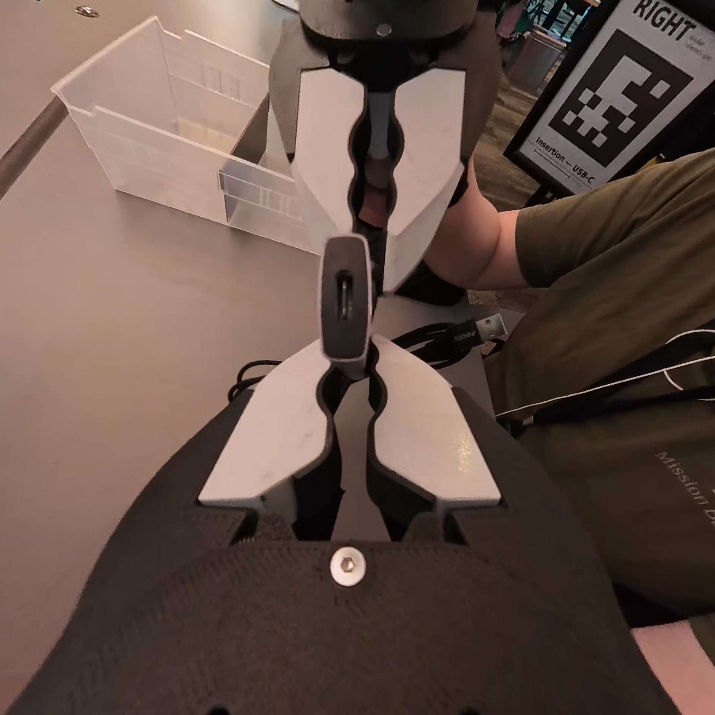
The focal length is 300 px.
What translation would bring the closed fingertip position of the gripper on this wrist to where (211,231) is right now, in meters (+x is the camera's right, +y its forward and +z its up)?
(-0.185, 0.237, 0.151)

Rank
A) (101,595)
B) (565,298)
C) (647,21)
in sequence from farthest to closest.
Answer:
(647,21), (565,298), (101,595)

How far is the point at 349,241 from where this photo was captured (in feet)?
0.241

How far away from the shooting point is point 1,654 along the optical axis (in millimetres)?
188

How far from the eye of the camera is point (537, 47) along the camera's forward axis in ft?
9.822

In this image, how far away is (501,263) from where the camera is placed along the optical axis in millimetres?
381

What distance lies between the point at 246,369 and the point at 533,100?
453.5cm

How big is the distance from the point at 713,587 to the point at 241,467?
13.49 inches

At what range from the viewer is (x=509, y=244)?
0.369 meters

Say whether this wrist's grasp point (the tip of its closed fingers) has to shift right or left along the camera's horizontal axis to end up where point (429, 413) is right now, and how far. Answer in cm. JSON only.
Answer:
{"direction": "right", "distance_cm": 2.1}

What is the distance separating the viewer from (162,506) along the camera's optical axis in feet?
0.205

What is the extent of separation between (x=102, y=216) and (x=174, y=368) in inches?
8.30

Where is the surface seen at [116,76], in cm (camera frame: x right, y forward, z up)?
(-26.6, 33.1, 31.1)

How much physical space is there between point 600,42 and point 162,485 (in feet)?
2.894

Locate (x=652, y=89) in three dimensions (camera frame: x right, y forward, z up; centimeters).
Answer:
(51.3, 52.1, 46.6)

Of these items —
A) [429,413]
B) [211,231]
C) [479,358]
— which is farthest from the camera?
[479,358]

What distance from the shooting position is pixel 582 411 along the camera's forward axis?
30.3cm

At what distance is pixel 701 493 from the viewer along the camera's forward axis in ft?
0.714

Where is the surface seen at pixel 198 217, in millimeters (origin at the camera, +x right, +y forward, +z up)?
(-204, 384, 179)

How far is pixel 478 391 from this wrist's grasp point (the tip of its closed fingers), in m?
0.304

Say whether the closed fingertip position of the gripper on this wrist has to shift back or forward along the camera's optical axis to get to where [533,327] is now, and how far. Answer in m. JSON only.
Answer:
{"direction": "forward", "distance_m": 0.227}

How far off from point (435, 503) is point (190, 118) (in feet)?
1.988

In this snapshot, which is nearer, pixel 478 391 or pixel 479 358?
pixel 478 391

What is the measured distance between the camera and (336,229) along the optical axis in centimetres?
10.7

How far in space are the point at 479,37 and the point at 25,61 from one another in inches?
25.40

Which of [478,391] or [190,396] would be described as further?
[478,391]

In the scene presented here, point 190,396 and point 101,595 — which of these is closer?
point 101,595
